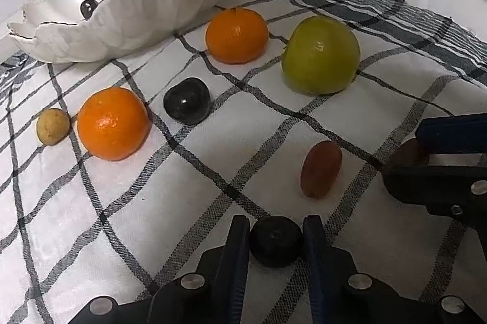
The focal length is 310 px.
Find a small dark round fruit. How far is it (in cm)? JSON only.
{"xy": [276, 248], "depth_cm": 11.5}
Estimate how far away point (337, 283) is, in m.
0.080
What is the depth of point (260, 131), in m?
0.173
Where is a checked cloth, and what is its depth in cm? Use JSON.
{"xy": [29, 256], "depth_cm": 12.6}
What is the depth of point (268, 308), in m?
0.109
